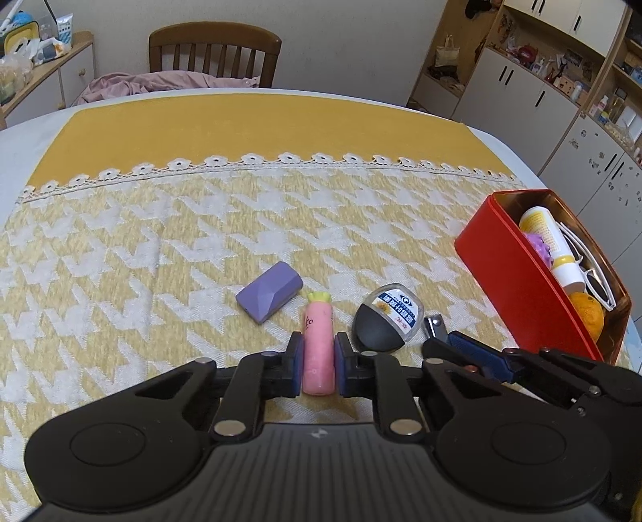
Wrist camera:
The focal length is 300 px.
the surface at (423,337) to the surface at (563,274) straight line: 16.6 centimeters
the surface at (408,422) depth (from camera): 6.1 centimeters
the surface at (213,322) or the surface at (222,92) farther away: the surface at (222,92)
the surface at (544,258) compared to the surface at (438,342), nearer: the surface at (438,342)
